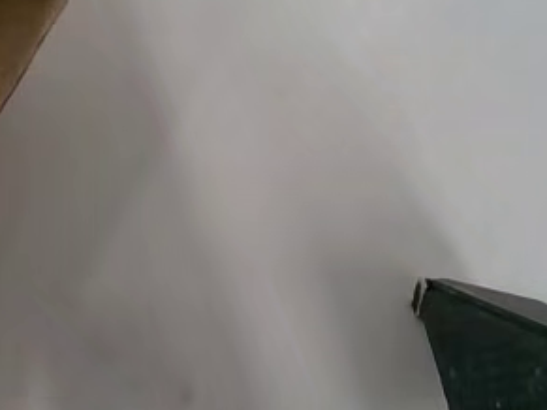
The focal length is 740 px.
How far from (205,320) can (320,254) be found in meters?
0.019

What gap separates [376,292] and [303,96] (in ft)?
0.103

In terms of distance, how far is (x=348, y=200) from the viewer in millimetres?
113

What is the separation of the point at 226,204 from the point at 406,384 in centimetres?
3.6

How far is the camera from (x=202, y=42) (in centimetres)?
11.9

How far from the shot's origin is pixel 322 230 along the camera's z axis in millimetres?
112

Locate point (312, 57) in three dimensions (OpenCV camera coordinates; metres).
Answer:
(0.006, -0.023, 0.118)

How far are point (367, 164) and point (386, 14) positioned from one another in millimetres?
24

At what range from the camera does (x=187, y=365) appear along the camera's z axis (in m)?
0.108

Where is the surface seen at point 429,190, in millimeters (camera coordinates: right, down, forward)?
(22, -2, 113)

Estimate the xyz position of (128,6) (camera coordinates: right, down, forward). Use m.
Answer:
(-0.024, -0.032, 0.120)

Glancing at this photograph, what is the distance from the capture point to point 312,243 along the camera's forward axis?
112mm

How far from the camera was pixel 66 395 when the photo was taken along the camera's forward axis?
10.7cm

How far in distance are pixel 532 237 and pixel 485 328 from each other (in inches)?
1.08

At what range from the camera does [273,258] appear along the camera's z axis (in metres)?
0.111

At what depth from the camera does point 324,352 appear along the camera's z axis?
10.8 cm

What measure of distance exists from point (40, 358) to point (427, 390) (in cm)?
5.6

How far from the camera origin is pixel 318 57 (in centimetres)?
11.8
